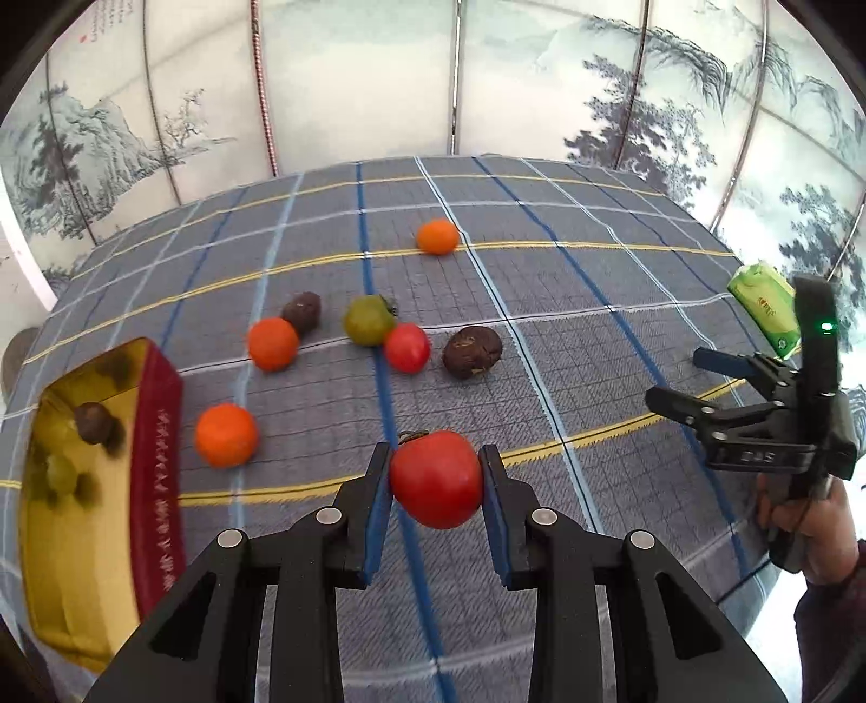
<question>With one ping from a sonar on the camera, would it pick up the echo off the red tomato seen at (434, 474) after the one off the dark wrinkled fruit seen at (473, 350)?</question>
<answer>no</answer>
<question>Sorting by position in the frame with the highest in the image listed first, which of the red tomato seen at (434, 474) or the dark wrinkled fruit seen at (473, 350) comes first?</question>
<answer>the dark wrinkled fruit</answer>
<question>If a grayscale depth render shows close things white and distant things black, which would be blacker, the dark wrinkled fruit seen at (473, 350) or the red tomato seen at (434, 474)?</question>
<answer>the dark wrinkled fruit</answer>
